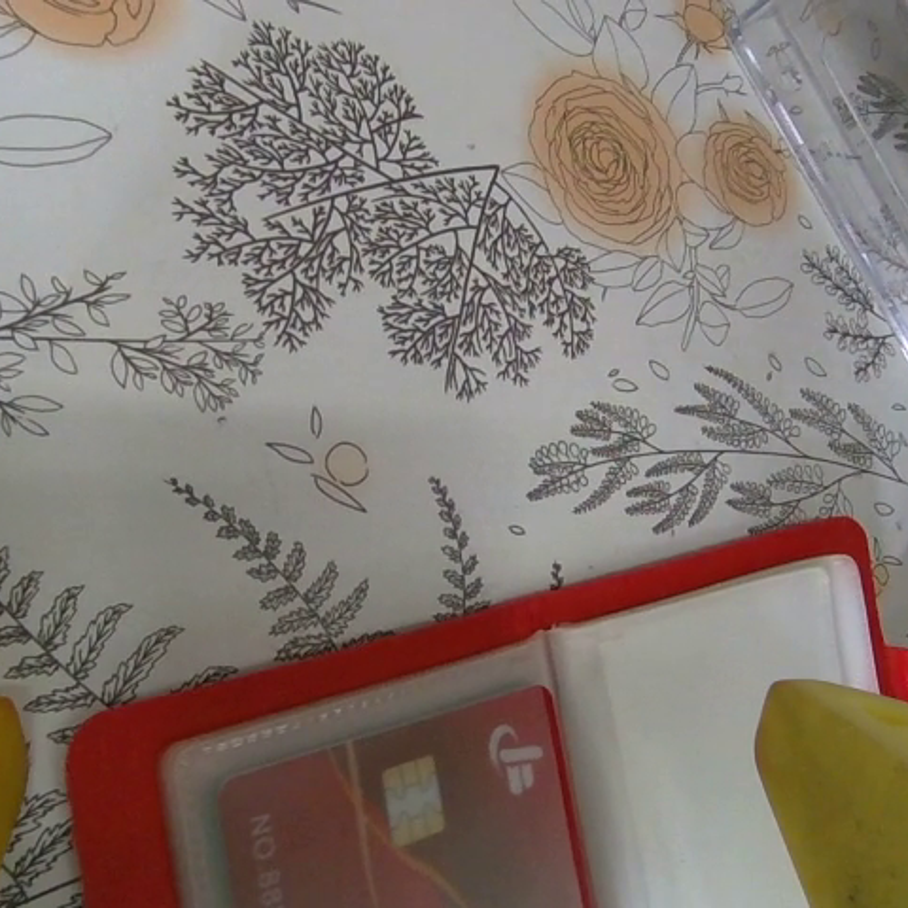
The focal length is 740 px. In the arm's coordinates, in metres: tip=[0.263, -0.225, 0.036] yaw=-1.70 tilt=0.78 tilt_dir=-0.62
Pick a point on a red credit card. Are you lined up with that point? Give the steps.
Red credit card: pixel (437, 812)
Going straight down, the gripper lands at: (333, 708)
Error right in the picture: about 0.017 m
Error up in the picture: about -0.017 m
Picture right, in the arm's axes = (cos(yaw), sin(yaw)) = (cos(-1.70), sin(-1.70)) = (-0.129, -0.992)
Picture up, in the arm's axes = (-sin(yaw), cos(yaw)) = (0.992, -0.129)
Move = error right * picture right + error up * picture up = 0.017 * (-0.129, -0.992) + (-0.017) * (0.992, -0.129) = (-0.019, -0.015) m
New position = tip + move = (0.263, -0.225) + (-0.019, -0.015) = (0.244, -0.240) m
Distance to move = sqrt((-0.019)^2 + (-0.015)^2) = 0.024 m
Lined up (within 0.02 m)? 0.024 >= 0.02, so no
